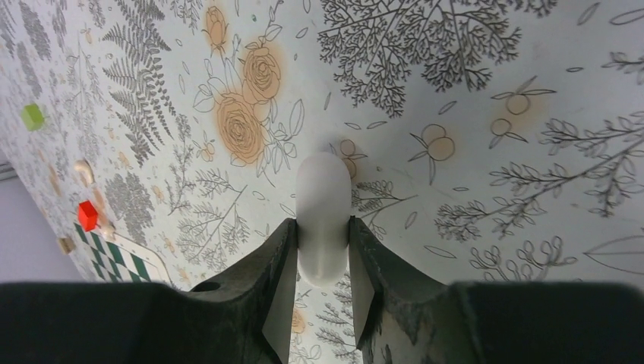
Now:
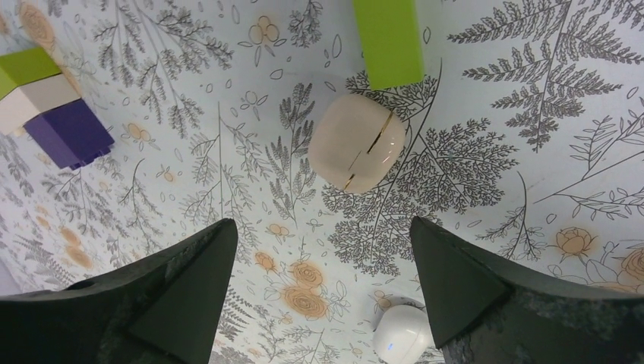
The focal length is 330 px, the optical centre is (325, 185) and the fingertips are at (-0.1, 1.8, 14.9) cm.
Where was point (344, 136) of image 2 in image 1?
out of view
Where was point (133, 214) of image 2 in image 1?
out of view
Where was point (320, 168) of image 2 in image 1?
out of view
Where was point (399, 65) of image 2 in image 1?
out of view
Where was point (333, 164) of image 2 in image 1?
out of view
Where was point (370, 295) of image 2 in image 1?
[333, 146]
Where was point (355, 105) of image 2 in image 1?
out of view
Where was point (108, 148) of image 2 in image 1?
out of view
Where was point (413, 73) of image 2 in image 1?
out of view
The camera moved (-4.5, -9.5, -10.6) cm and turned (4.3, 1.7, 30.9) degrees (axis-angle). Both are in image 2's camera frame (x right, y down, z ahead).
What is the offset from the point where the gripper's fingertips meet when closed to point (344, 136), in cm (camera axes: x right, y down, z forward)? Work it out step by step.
In image 1: out of view, so can't triangulate
Estimated depth ≈ 16.9 cm
Right of the camera = (x − centre x) × depth / focal length = (344 − 325) × 16.9 / 330 = 1.0 cm
Down from the camera = (y − centre y) × depth / focal length = (136 − 185) × 16.9 / 330 = -2.5 cm
Offset = (right, down, depth) − fingertips = (1.0, -2.5, 16.9) − (-0.1, 1.8, 14.9) = (1.1, -4.3, 2.0) cm
Would closing now pinch that exact spot? no
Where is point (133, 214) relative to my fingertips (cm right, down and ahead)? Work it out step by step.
In image 1: out of view, so can't triangulate
Estimated depth ≈ 31.4 cm
Right of the camera ≈ -18.5 cm
Down from the camera ≈ 2.7 cm
Offset = (right, down, depth) − fingertips = (-18.5, 2.7, 31.4) − (-0.1, 1.8, 14.9) = (-18.4, 0.9, 16.5) cm
Would closing now pinch that exact spot? no
